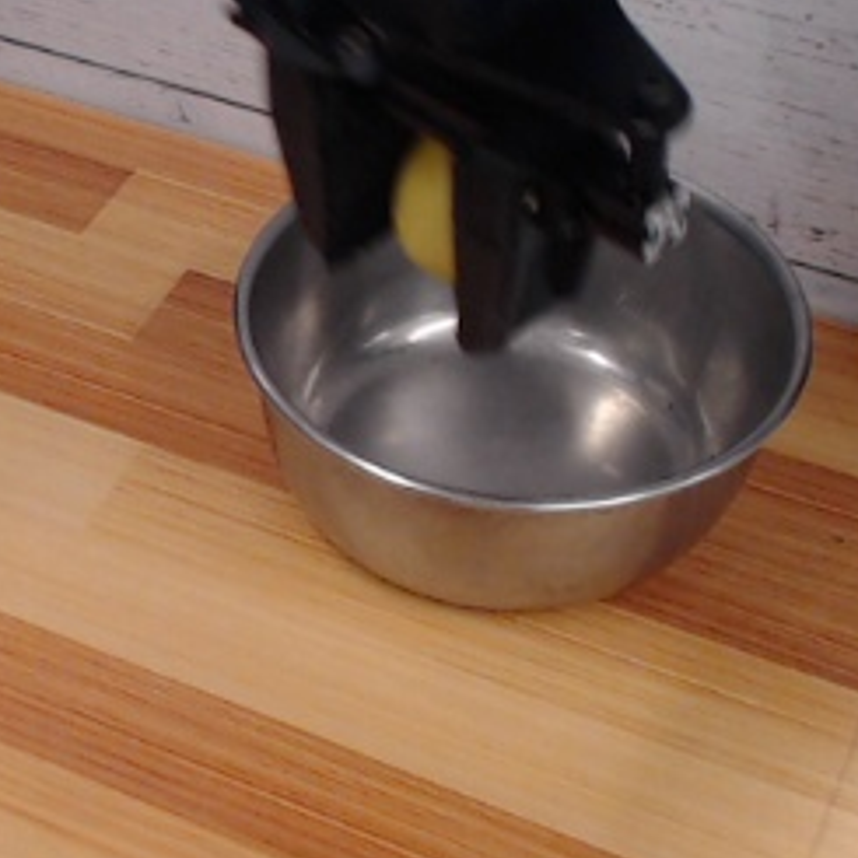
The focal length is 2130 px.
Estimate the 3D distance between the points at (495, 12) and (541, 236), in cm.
4.0
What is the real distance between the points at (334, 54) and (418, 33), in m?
0.032
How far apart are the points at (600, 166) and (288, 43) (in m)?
0.063
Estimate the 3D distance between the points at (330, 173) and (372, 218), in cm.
2.1
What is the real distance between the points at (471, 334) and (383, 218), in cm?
4.1
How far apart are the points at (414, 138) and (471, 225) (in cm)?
5.0
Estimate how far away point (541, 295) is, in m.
0.398
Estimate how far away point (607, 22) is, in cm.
35.4
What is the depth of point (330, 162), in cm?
40.1
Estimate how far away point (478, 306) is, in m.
0.385
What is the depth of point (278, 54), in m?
0.387
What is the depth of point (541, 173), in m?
0.357
